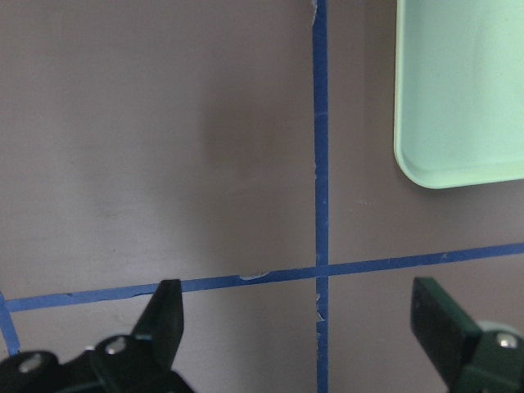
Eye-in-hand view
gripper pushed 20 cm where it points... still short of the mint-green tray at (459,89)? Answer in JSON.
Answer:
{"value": false}
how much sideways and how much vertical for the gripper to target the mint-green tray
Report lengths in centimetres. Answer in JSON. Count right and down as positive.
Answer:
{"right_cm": 11.7, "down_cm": -8.8}
